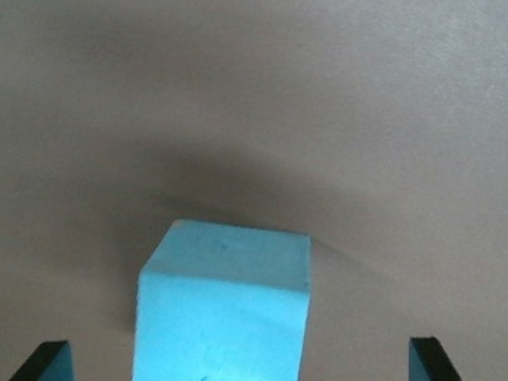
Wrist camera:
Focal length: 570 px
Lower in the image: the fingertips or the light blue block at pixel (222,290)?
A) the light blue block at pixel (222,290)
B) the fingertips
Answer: B)
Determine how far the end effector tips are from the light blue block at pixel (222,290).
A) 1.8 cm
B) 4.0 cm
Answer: B)
